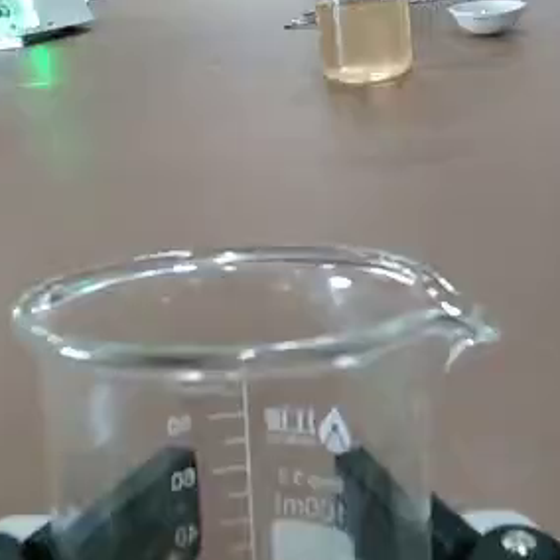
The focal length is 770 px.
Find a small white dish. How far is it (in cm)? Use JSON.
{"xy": [484, 16], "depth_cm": 66.5}
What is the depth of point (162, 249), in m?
0.319
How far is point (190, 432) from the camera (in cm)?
9.4
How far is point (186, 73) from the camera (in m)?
0.697
